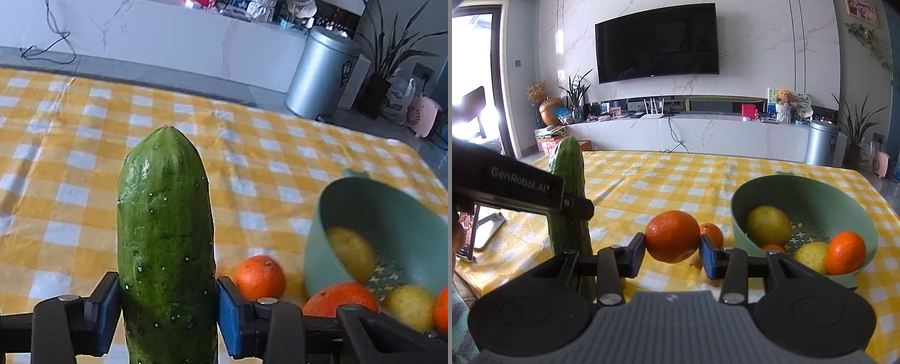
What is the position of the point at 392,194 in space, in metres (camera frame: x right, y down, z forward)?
(0.187, 0.013, 0.401)

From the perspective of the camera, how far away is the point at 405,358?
0.068 metres

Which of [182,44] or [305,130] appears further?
[182,44]

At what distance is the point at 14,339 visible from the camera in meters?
0.081

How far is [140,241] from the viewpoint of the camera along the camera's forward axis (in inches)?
4.61

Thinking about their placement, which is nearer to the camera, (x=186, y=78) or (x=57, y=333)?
(x=57, y=333)

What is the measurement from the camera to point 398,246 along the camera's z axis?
411mm

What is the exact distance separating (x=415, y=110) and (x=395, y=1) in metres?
0.659

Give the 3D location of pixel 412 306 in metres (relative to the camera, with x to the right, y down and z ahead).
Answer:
(0.168, 0.106, 0.298)

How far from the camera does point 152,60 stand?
1709mm

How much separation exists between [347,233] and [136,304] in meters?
0.269

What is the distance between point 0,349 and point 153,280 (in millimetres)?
52

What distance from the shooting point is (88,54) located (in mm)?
1631

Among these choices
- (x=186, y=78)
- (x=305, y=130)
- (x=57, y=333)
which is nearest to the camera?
(x=57, y=333)

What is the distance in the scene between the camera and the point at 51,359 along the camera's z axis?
0.066 metres

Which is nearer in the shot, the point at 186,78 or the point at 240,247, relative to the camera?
the point at 240,247

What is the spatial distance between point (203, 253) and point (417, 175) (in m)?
0.641

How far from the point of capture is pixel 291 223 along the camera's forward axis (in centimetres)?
42.8

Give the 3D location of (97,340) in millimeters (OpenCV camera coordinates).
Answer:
(-33, 43, 94)

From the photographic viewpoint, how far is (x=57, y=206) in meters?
0.340

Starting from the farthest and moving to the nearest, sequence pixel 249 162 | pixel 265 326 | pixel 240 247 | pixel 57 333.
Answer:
pixel 249 162 > pixel 240 247 > pixel 265 326 > pixel 57 333

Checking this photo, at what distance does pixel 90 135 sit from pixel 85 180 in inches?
3.37

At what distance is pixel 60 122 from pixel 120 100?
11.2cm
